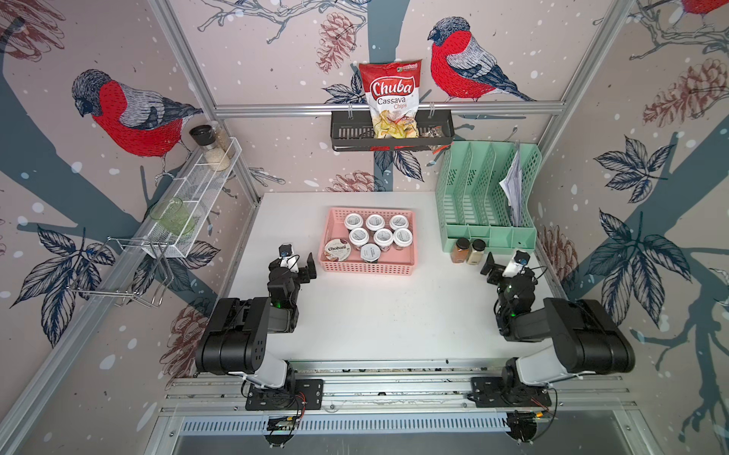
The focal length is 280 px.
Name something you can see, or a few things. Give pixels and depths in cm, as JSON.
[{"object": "Chobani yogurt cup", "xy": [337, 250], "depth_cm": 99.4}, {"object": "black lid spice jar", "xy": [204, 135], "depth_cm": 79.6}, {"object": "pink plastic basket", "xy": [358, 240], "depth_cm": 99.7}, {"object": "green glass cup", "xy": [171, 212], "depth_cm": 70.3}, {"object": "wire rack hanger", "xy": [139, 270], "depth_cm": 68.5}, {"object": "orange spice bottle", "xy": [457, 256], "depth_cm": 97.7}]
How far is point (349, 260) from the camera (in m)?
1.021
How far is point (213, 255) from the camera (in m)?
0.983
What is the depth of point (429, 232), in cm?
109.1
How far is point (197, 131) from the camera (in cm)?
81.4
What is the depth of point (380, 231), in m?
1.017
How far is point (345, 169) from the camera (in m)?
1.192
